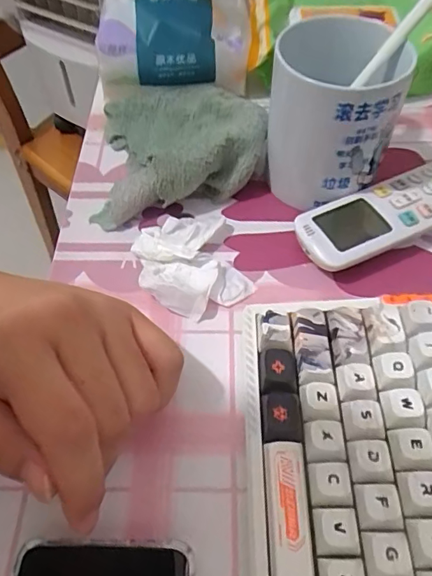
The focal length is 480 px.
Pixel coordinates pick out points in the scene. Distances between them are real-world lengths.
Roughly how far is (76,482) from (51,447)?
1.6cm

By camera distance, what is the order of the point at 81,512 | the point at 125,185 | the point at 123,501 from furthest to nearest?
1. the point at 125,185
2. the point at 123,501
3. the point at 81,512

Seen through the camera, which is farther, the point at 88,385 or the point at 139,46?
the point at 139,46

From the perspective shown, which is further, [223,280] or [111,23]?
[111,23]

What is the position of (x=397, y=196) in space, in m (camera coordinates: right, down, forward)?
(0.120, -0.061, 0.320)

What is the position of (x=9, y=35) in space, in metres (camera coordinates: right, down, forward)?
(-0.319, -0.391, 0.751)

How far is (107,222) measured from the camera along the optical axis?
0.331 meters

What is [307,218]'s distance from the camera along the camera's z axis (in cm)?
31.3

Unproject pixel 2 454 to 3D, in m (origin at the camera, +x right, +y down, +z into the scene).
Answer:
(-0.084, 0.065, 0.189)

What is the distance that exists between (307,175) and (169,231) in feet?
0.387

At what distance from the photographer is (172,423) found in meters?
0.255

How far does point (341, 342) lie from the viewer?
0.810 ft

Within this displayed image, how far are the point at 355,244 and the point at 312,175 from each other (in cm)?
8.8

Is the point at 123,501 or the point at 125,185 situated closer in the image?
the point at 123,501

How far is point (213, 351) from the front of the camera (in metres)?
0.281

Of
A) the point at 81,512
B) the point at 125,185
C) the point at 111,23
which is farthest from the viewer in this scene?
the point at 111,23

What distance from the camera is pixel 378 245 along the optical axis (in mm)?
301

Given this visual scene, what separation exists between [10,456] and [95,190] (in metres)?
0.213

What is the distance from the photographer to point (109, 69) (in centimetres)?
38.0

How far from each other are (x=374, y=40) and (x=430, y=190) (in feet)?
0.333

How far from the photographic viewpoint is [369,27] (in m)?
0.295

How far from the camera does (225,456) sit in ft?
0.800

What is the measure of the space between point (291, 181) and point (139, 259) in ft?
0.453
